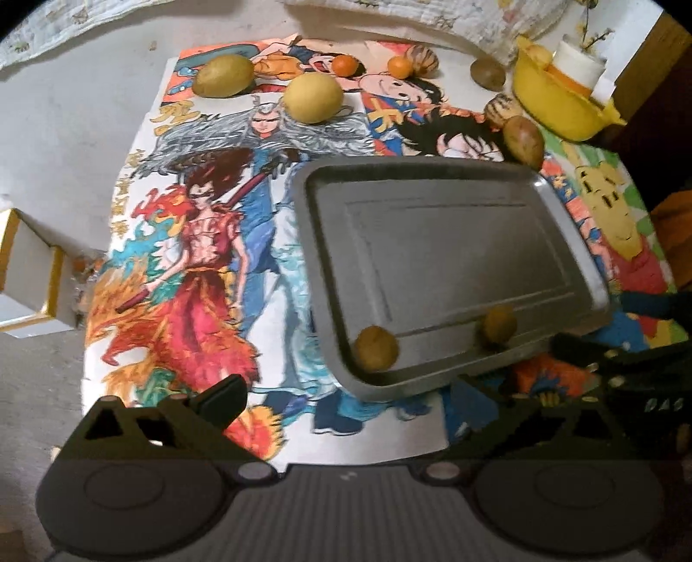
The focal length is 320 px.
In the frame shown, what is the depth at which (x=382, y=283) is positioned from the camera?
0.239 metres

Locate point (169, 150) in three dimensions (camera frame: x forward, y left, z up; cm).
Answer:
(24.6, 17.1, 14.2)

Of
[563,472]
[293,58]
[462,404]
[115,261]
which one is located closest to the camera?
[563,472]

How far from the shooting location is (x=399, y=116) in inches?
12.76

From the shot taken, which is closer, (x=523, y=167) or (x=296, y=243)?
(x=296, y=243)

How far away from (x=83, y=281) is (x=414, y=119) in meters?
0.952

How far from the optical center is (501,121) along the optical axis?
0.333 meters

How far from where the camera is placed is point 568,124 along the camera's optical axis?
0.346 metres

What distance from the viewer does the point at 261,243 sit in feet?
0.787

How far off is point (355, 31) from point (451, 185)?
30.6cm

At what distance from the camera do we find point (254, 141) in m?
0.271

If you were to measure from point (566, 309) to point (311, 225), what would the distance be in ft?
0.820

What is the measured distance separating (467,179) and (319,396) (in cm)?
25.6

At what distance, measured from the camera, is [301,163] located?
26.9 centimetres

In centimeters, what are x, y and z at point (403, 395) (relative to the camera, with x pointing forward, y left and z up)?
(19.8, -3.5, -6.2)

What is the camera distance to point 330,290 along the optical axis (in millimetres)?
227

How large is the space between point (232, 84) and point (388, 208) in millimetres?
225

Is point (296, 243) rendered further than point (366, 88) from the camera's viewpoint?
No

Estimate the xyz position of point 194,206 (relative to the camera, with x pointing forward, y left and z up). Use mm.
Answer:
(235, 128, 77)

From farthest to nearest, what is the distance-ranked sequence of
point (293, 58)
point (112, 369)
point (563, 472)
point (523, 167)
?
point (293, 58) → point (523, 167) → point (112, 369) → point (563, 472)

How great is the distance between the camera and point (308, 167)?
0.841 ft

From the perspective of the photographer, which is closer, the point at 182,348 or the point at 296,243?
the point at 182,348

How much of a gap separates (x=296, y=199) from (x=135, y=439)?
0.703ft
